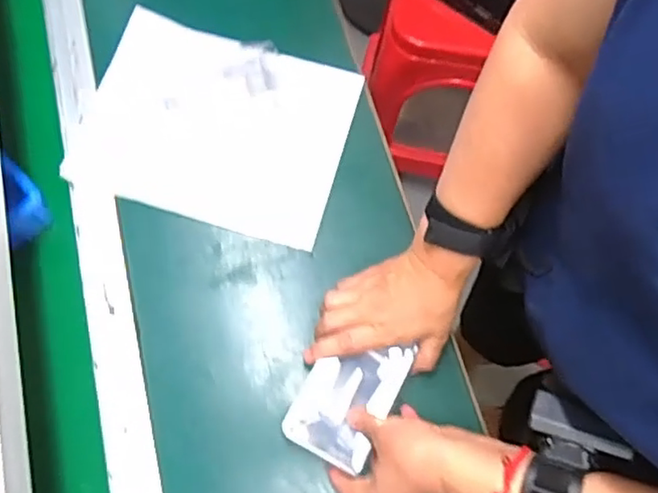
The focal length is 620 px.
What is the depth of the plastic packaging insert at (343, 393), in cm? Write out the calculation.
Edge pixels: (412, 346), (351, 476)
Actual size ≈ 12.9 cm
Apparent size = sqrt((412 - 351)^2 + (476 - 346)^2) = 144 px
Distance from the camera = focal length * actual size / apparent size = 620 * 12.9 / 144 = 55.5 cm
